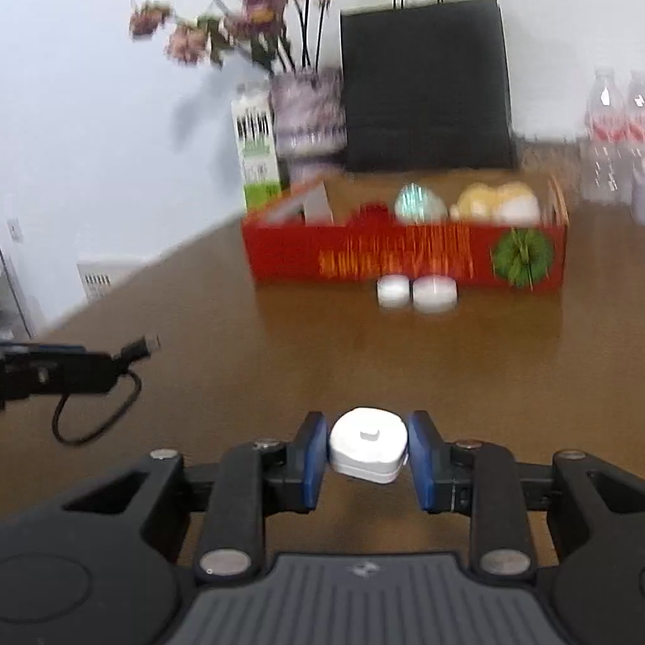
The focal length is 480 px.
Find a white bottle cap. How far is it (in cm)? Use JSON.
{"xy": [436, 294], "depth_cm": 42.7}
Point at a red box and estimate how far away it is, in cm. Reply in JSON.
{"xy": [333, 228], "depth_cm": 45.6}
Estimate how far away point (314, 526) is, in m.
0.22
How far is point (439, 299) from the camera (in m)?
0.42
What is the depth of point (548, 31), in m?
0.63
